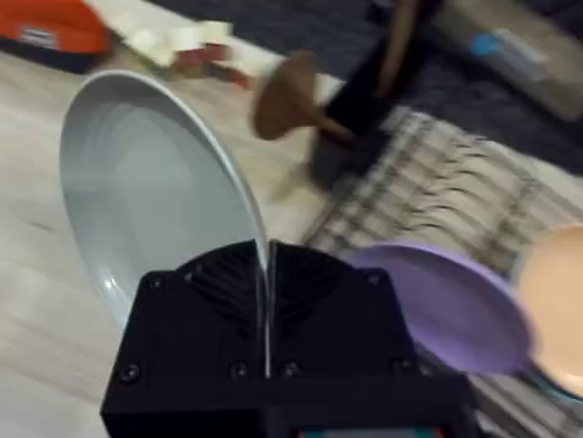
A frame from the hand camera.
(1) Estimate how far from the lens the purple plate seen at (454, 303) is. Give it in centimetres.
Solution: 41.2cm
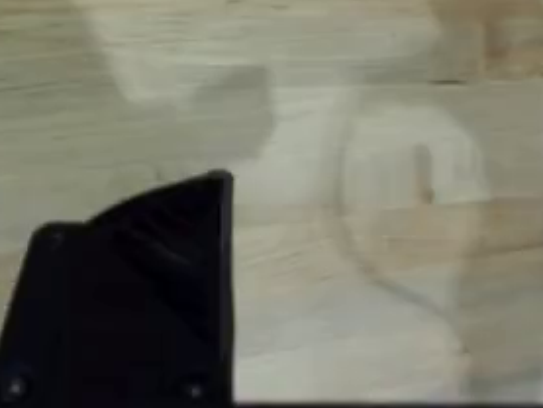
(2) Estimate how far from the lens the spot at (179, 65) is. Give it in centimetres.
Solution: 43.6cm
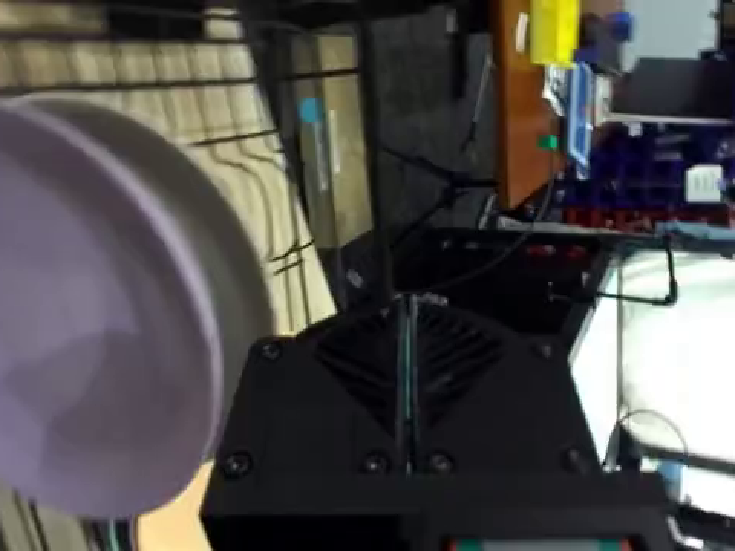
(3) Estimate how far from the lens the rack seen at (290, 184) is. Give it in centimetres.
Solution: 46.9cm
